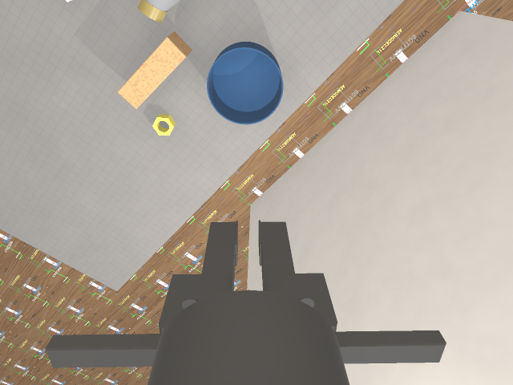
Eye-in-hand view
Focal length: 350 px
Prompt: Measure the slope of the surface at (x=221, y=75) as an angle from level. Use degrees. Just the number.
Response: 0

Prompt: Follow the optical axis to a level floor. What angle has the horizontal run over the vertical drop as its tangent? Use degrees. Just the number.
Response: 32

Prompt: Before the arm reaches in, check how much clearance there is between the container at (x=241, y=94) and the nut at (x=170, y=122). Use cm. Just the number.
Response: 7.2

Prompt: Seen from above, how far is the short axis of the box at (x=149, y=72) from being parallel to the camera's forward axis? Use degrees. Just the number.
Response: 42

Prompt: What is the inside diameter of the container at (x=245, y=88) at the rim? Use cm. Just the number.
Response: 9.0

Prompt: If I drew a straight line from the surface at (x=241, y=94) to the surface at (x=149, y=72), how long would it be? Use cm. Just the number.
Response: 12.1

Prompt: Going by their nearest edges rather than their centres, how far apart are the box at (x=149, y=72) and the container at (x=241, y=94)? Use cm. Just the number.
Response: 3.0

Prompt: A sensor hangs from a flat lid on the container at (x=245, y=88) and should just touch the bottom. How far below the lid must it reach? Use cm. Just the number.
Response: 4.2

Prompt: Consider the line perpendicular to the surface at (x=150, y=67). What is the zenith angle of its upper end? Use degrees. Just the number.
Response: 0

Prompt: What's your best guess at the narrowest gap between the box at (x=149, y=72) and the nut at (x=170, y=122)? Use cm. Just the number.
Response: 2.7

